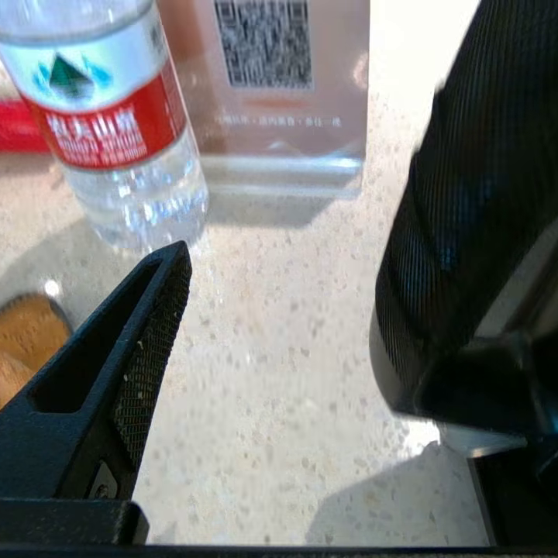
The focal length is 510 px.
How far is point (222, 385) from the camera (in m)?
0.224
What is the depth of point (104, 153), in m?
0.212
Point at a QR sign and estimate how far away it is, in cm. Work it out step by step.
Location: (261, 24)
Opposite edges: (222, 44), (309, 44)
Size in pixels = 309 - 222 = 87 px
Physical size: about 4.4 cm
Distance = focal length * physical size / size in pixels = 510 * 4.4 / 87 = 25.8 cm
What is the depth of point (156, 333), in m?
0.103
